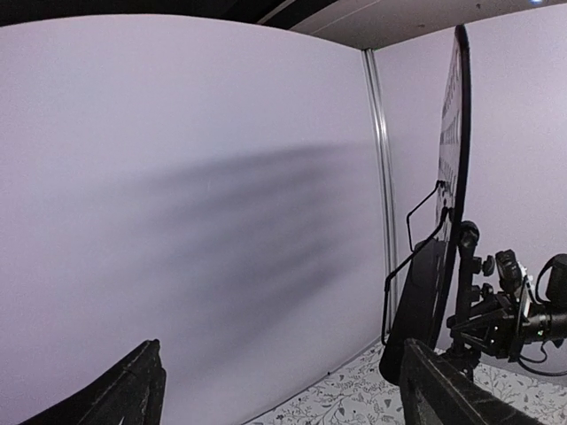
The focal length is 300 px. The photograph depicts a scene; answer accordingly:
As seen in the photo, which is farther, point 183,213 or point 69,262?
point 183,213

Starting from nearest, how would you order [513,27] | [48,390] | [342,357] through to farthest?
1. [48,390]
2. [513,27]
3. [342,357]

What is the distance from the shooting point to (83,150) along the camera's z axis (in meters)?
0.431

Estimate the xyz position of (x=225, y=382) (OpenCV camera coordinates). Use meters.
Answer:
(-0.126, 0.394, 0.601)

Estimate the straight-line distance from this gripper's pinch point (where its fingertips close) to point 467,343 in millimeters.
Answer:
360

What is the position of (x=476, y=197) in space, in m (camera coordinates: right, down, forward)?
(0.510, -0.028, 0.677)

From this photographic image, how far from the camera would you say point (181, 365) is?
1.782 ft

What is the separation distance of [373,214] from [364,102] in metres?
0.336

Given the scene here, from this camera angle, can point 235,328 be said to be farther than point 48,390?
Yes

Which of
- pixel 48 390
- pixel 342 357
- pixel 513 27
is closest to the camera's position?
pixel 48 390

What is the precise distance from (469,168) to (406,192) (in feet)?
0.719

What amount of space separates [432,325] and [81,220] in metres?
0.514

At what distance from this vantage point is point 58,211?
409mm

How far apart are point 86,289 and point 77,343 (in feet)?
0.359

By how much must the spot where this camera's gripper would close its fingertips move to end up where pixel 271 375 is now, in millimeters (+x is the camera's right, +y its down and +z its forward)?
(-24, 365, 581)

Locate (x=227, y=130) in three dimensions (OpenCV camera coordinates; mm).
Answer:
(-107, -156, 586)

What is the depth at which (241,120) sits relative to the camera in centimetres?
60.4

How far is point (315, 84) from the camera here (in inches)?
28.23

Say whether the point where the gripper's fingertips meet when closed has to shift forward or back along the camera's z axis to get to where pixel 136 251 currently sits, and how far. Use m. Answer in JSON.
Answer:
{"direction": "forward", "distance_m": 0.399}

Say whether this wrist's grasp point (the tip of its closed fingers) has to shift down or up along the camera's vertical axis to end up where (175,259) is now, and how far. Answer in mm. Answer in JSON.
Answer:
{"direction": "down", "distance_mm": 44}

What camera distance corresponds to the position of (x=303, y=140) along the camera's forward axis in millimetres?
700

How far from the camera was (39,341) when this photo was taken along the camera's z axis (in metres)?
0.379

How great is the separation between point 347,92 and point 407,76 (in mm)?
192

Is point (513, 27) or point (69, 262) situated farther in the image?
point (513, 27)

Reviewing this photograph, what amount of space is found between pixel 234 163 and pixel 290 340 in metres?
0.448

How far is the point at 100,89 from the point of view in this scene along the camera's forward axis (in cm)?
43.8

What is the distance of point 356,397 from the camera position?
66.2cm
